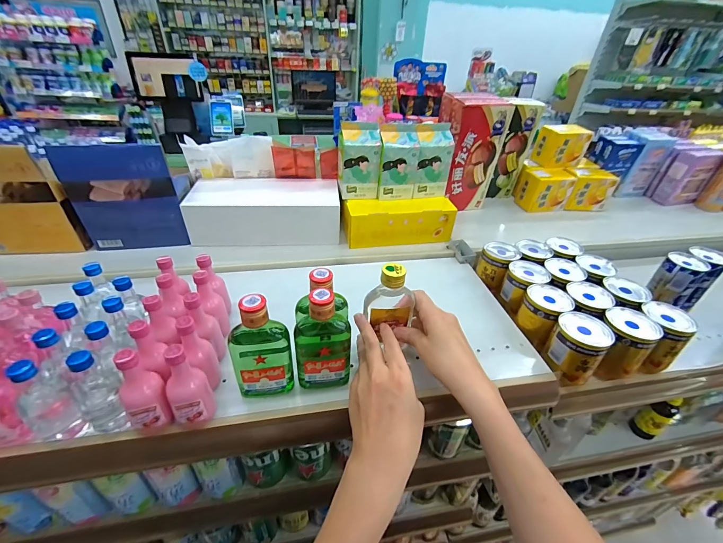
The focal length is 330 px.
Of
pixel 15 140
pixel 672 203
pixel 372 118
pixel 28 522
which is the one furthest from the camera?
pixel 372 118

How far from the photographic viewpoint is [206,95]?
2.018 metres

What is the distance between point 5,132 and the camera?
5.377 ft

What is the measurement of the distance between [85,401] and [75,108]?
2.373m

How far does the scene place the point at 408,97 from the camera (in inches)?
91.33

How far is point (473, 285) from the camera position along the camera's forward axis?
0.567m

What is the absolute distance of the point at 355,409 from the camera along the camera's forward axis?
13.21 inches

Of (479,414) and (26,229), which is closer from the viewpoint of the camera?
(479,414)

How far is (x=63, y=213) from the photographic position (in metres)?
0.566

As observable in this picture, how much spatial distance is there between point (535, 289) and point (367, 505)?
1.232 feet

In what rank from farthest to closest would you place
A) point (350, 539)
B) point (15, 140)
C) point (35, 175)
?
point (15, 140) > point (35, 175) > point (350, 539)

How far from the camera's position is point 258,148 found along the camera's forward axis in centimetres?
65.0

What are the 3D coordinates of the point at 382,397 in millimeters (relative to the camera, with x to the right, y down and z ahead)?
(21, 123, 321)

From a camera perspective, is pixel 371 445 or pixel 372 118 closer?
pixel 371 445

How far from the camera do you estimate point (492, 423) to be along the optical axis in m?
0.322

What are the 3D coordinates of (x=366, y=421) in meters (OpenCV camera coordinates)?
(0.005, 0.145, 0.318)

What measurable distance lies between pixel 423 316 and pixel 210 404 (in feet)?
0.845

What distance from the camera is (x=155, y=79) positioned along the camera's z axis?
6.325ft

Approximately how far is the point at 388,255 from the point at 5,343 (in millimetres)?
515

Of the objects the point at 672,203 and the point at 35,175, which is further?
the point at 672,203

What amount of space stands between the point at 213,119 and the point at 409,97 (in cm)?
131.6

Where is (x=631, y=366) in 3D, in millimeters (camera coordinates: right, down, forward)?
(370, 130, 451)

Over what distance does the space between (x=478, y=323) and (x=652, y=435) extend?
53.5 centimetres
